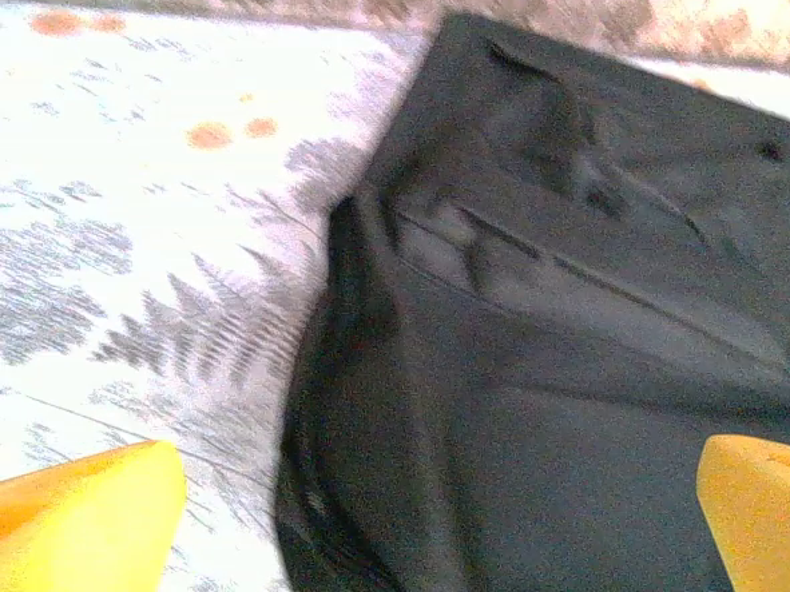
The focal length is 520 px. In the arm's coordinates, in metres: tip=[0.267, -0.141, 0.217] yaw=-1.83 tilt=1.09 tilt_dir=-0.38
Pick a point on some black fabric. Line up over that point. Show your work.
Black fabric: pixel (592, 270)
Where the gripper would land: (348, 577)
Error right in the picture: about 0.096 m
Error up in the picture: about 0.119 m
Picture right, in the arm's axes = (cos(yaw), sin(yaw)) = (cos(-1.83), sin(-1.83)) = (-0.256, -0.967)
Picture up, in the arm's axes = (-sin(yaw), cos(yaw)) = (0.967, -0.256)
Move = error right * picture right + error up * picture up = 0.096 * (-0.256, -0.967) + 0.119 * (0.967, -0.256) = (0.090, -0.123) m
Goal = tip + move = (0.267, -0.141) + (0.090, -0.123) = (0.357, -0.264) m
Length of the move = sqrt(0.090^2 + (-0.123)^2) = 0.152 m
Already lined up (within 0.02 m)? 0.152 >= 0.02, so no
